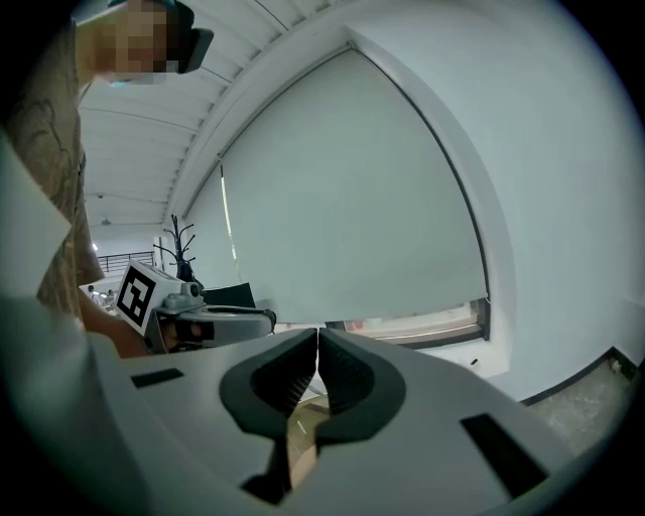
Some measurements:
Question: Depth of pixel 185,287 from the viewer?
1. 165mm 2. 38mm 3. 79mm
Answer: 1

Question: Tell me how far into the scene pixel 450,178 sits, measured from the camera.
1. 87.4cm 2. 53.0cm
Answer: 2

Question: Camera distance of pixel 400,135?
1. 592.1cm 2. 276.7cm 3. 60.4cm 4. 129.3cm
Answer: 3

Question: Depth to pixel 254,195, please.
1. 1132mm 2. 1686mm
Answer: 1

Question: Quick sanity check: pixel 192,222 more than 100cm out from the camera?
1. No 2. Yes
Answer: 2

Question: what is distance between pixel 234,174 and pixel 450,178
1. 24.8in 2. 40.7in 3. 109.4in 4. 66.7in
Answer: 4

